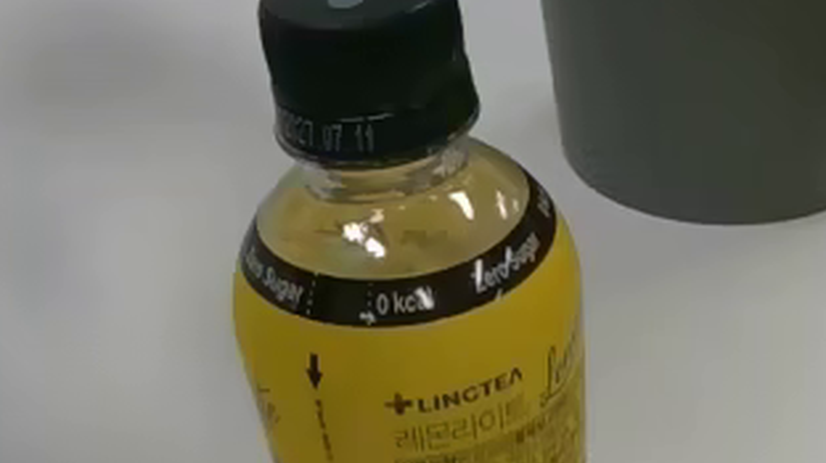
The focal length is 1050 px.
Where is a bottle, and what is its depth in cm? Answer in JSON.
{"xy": [411, 334], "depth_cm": 16.1}
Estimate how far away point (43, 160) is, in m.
0.547
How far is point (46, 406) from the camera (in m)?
0.397
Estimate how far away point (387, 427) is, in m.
0.168
